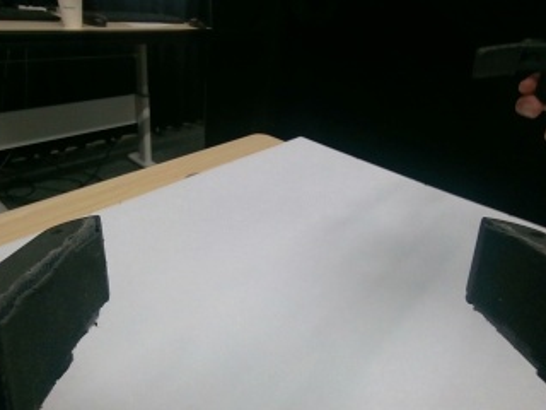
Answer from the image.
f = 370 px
Query: Where along the depth axis is the spot at pixel (435,339), counting from the camera (meters)?
Result: 0.34 m
Query: How far into the scene is the spot at pixel (118,183), counting from the camera (meters)?
Result: 0.53 m
Query: What's the z-distance of the spot at pixel (19,178) from the camera (meters)?
Result: 1.72 m
Query: Looking at this photo, what's the depth of the spot at pixel (137,147) (meters)?
Result: 2.17 m
